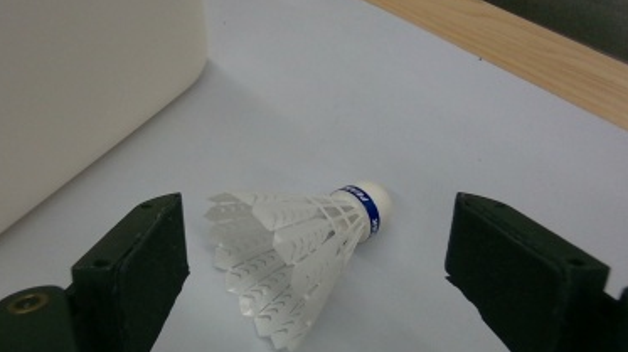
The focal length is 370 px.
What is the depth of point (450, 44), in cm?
24.5
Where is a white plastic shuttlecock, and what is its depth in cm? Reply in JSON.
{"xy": [285, 236], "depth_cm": 12.0}
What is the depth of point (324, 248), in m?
0.13
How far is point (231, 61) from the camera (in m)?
0.23
